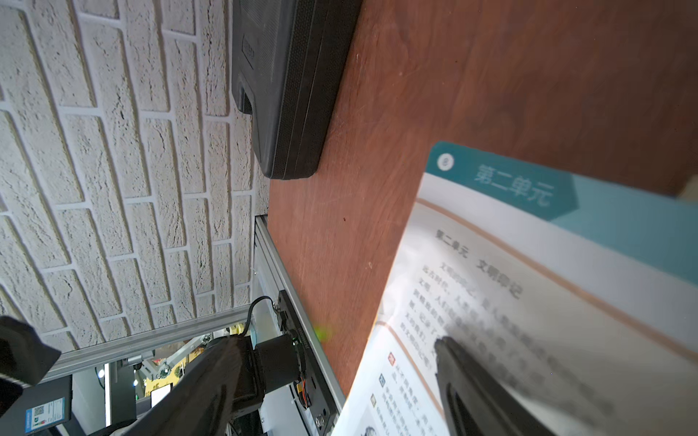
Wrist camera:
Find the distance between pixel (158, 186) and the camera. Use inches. 18.4 in.
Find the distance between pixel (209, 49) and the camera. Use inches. 16.1 in.
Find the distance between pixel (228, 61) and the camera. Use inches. 16.9 in.
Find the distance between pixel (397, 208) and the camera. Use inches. 7.3 in.
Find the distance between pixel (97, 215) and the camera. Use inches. 17.3 in.
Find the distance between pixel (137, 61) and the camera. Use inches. 14.8 in.
